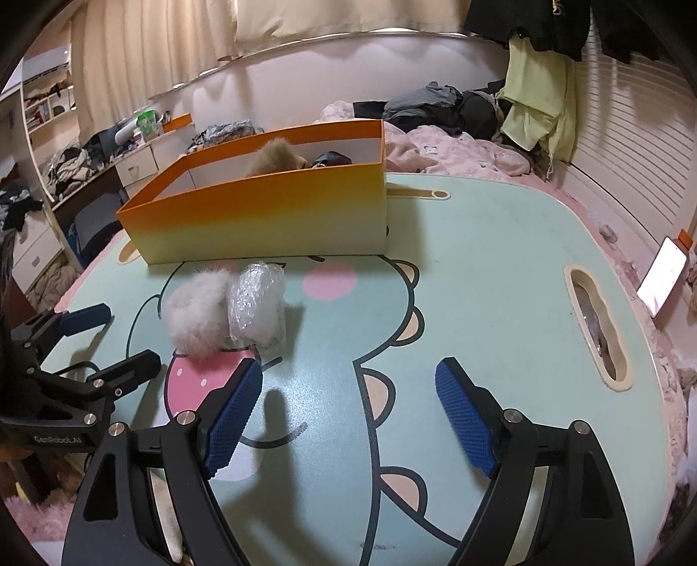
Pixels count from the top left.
**Could you estimate how much farther the spot at (364, 355) is from the camera than the spot at (284, 463)?
(a) 1.7 cm
(b) 3.5 cm**
b

**Distance between the spot at (284, 463) and the spot at (286, 452) please**
0.5 cm

**The spot at (493, 401) or the spot at (286, 452): which one is nearer the camera?
(a) the spot at (493, 401)
(b) the spot at (286, 452)**
a

**From where this photo was taken, how far away is the spot at (126, 322)?
(a) 3.8 cm
(b) 35.0 cm
(c) 7.9 cm
(d) 16.6 cm**
d

